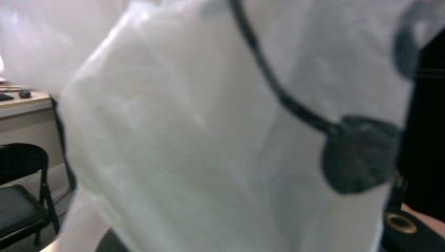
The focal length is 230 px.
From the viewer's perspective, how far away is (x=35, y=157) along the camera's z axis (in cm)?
85.9

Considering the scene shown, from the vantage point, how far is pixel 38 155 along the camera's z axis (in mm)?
859

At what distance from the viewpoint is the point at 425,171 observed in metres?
0.95

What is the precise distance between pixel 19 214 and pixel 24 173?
8.00 inches

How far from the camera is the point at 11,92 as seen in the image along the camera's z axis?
152.2 centimetres

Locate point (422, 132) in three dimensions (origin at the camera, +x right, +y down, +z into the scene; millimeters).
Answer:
(822, 27, 929)

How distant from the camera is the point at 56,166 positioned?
1.59 meters

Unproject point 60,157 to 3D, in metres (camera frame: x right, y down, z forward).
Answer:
(-1.162, 0.220, 1.618)

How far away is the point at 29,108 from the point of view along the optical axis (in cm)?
140.7

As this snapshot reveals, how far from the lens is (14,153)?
78.0cm

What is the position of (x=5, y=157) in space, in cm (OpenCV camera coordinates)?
(-73.8, 10.8, 77.0)

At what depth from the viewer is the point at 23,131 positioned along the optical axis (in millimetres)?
1395

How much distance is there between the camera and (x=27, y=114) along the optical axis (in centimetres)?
140.5
